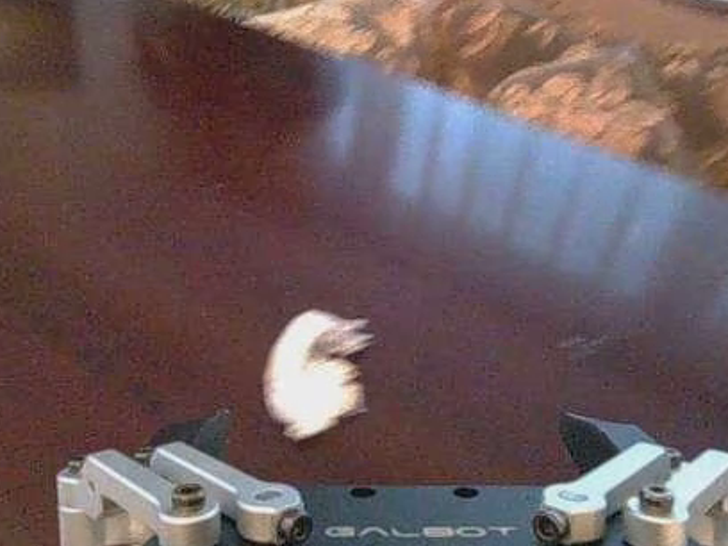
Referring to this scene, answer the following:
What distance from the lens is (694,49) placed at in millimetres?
1387

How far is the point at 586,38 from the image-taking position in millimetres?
1458

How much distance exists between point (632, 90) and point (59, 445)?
4.320 feet

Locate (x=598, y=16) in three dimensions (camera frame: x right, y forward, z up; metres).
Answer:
(0.514, 1.513, 0.561)

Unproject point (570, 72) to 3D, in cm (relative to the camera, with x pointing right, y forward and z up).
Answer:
(41.3, 138.7, 40.2)

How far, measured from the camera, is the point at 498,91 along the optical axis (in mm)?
1417

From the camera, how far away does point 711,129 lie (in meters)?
1.355

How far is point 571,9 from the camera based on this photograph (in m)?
1.523

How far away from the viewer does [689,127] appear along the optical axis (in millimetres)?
1363

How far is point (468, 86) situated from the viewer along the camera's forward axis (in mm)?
1533

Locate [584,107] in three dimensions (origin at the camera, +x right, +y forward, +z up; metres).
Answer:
(0.415, 1.307, 0.311)

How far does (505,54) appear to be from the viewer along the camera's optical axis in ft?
4.867

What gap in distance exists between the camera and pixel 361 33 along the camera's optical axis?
1.442 metres
